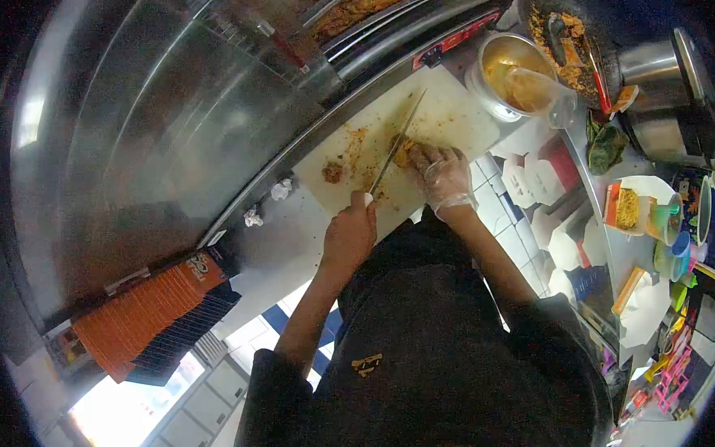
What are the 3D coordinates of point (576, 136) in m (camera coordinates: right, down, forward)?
(0.532, -0.214, 0.410)

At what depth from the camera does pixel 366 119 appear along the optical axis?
47.9cm

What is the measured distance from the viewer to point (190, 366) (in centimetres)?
140.6

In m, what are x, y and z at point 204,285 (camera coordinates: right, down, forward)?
(-0.336, 0.134, 0.466)

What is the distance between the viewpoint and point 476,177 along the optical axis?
1263 millimetres

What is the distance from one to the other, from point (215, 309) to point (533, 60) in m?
0.818

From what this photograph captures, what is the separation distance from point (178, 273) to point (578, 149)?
3.142ft

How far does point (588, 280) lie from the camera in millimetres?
883

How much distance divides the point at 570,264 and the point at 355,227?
1.176 meters

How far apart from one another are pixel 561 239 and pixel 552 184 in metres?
0.274

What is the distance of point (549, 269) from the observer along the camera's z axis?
1.153 metres

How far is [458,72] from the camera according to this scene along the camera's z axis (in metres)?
0.438

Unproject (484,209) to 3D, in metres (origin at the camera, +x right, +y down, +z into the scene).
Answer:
(0.733, -0.083, 1.322)

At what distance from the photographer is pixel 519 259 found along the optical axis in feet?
4.416

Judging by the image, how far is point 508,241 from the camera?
1.347m

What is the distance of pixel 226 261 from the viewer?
22.57 inches

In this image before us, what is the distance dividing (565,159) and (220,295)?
4.556 ft
